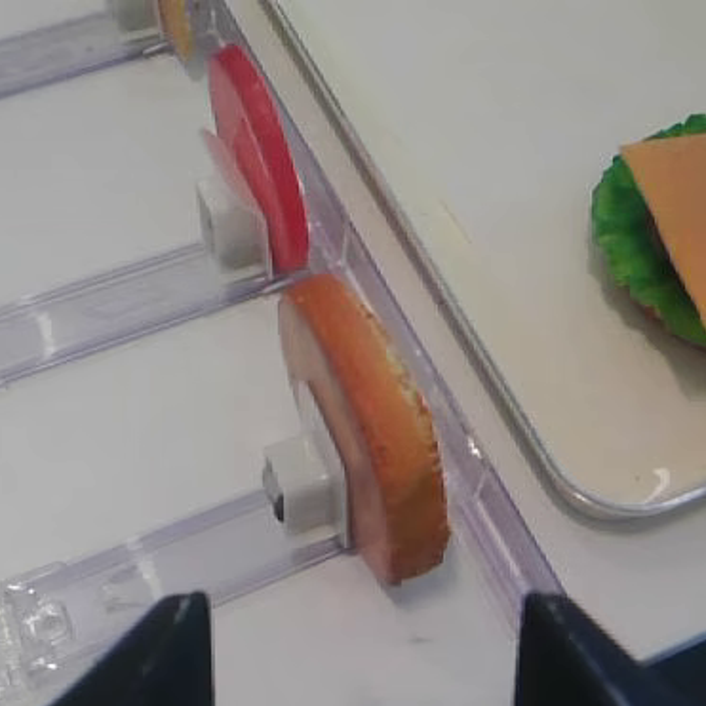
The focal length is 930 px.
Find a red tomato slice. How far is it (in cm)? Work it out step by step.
Position in the image: (244, 109)
Opposite edges: (221, 50), (298, 267)
Size in pixels = sqrt((298 - 221)^2 + (267 - 50)^2) = 230 px
True size ≈ 7.8 cm
Depth = focal length * true size / size in pixels = 930 * 7.8 / 230 = 31.5 cm
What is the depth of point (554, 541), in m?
0.329
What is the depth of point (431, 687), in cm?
30.5
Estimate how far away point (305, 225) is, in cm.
32.9
